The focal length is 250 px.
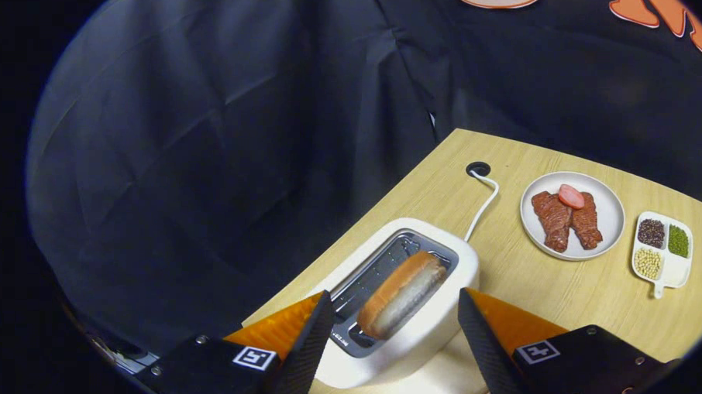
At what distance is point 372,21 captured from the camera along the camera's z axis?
666 millimetres

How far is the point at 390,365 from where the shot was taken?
166 mm

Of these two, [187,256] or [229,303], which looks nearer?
[187,256]

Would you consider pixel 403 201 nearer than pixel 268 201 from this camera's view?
Yes

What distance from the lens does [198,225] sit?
69.4cm

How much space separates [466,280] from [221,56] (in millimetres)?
786

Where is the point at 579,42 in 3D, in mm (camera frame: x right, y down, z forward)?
(457, -381, 261)

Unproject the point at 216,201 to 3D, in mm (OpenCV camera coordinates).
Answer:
(-415, 18, 703)

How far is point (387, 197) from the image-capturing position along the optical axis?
55.5 cm

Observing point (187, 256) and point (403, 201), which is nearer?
point (403, 201)

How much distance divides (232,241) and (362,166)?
0.57 m

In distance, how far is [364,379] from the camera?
159mm

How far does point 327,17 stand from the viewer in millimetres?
616

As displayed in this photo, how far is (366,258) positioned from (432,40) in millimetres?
787

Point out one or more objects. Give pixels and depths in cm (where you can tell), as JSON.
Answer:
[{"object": "white round plate", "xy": [607, 212], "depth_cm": 26.6}, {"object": "white cord", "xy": [485, 205]}, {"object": "pink sausage slice", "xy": [570, 196], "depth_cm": 30.9}, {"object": "small white divided dish", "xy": [674, 270]}, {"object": "light wood desk", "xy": [573, 289], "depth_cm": 23.5}, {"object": "white toaster", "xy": [426, 335], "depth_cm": 17.3}]

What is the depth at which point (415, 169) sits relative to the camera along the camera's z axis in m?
0.59

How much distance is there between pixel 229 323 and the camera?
84.1 cm

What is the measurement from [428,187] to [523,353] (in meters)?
0.49
